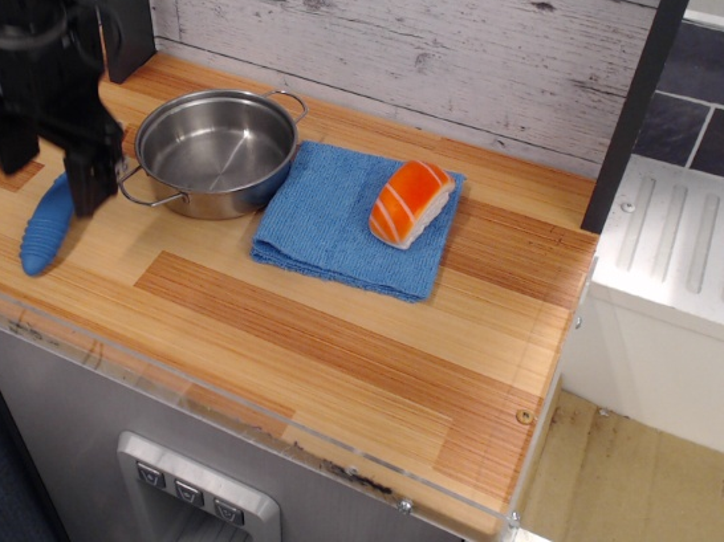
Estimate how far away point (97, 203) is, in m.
0.435
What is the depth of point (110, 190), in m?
0.440
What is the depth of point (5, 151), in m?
0.440
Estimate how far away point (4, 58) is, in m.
0.375
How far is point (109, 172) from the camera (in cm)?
40.2
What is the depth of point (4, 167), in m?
0.446
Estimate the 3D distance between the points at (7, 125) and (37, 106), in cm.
5.5
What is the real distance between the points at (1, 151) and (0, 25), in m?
0.098
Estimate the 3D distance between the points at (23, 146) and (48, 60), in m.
0.091
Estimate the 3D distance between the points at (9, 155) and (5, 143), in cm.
0.9
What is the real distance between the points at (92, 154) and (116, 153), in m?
0.011
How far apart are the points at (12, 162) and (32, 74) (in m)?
0.092
